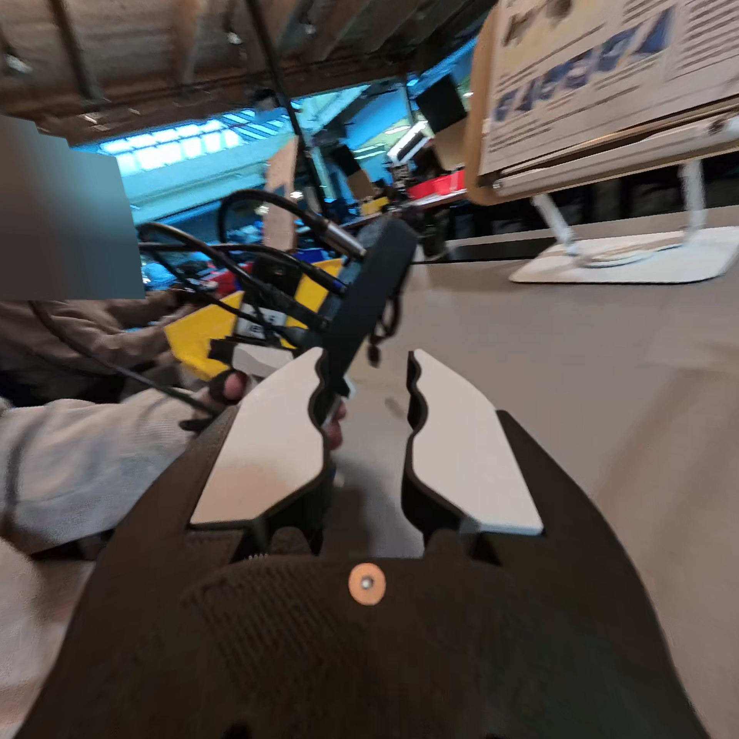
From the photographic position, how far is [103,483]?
282 millimetres

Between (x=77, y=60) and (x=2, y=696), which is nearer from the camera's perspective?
(x=2, y=696)

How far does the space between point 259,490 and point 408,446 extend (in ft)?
0.12

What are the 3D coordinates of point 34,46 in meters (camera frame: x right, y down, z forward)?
(-3.709, -3.573, 3.429)

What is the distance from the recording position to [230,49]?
4.66 metres

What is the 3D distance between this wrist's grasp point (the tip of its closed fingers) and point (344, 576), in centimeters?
10.3

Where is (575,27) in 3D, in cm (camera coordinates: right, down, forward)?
(21.4, -35.6, 32.3)

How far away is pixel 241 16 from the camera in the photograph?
13.494ft

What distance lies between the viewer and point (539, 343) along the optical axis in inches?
12.80

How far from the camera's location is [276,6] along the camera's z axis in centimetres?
405.0

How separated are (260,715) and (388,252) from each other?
16.1cm

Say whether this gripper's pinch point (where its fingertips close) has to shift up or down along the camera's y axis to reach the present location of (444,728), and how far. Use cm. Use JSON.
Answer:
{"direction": "down", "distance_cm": 5.0}

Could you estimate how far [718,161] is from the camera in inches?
59.70

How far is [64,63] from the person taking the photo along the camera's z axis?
12.524 ft

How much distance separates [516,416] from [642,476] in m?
0.09

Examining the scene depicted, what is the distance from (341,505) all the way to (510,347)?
238mm

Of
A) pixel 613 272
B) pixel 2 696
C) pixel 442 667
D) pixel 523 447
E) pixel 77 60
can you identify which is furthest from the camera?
pixel 77 60

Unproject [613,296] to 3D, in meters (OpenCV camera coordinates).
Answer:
(0.279, -0.084, 0.355)

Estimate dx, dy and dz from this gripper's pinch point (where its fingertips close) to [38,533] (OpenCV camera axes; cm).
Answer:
(-29.6, 15.4, 13.2)

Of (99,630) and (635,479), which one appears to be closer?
(99,630)

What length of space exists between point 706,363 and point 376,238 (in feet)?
0.88

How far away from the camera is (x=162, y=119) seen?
486.5 cm

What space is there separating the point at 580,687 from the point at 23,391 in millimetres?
1335

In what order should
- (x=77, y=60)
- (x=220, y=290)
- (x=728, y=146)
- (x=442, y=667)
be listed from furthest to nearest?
1. (x=77, y=60)
2. (x=220, y=290)
3. (x=728, y=146)
4. (x=442, y=667)

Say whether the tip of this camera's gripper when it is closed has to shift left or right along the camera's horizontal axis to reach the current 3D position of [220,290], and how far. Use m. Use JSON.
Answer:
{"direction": "left", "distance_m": 0.544}

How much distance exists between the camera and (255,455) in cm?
7.8

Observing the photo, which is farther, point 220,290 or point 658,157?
point 220,290
